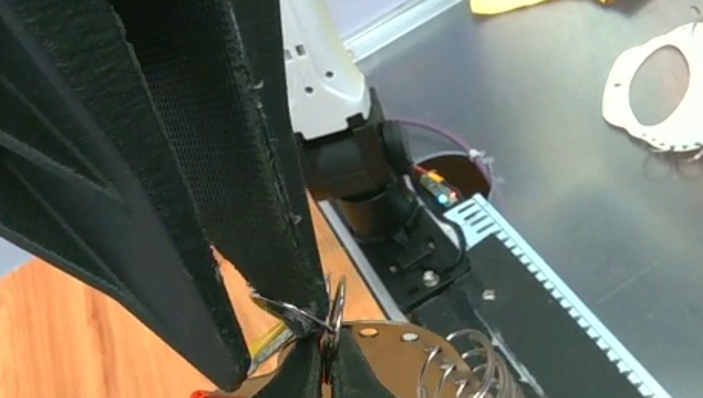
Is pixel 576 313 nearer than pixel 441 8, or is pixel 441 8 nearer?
pixel 576 313

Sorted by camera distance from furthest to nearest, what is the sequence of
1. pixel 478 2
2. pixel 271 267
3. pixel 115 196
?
pixel 478 2 → pixel 271 267 → pixel 115 196

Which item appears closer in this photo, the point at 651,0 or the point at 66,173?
the point at 66,173

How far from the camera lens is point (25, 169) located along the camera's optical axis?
121 millimetres

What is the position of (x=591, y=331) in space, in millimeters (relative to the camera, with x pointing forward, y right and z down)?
(484, 176, 98)

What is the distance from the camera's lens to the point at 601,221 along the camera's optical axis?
54.6 cm

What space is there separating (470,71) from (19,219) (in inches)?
25.80

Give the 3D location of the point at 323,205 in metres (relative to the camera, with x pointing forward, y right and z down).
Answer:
(0.631, -0.027, 0.008)

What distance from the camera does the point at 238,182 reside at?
4.83 inches

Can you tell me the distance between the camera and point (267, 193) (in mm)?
119

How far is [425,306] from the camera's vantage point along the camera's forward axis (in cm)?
54.4

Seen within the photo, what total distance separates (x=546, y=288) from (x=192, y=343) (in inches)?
17.75

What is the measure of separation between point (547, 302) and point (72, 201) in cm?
45.2

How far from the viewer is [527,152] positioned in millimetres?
625

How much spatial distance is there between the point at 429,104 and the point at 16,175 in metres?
0.620

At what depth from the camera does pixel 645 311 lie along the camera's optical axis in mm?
481

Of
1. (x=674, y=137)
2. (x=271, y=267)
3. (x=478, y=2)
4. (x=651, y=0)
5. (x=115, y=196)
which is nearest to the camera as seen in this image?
(x=115, y=196)

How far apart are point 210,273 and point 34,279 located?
73.7 centimetres

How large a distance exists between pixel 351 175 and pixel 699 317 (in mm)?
269

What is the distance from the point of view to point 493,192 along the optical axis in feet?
1.987

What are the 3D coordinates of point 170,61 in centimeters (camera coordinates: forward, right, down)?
(12.2, -3.3, -2.5)

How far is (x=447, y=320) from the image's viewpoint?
529 millimetres

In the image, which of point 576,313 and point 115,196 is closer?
point 115,196
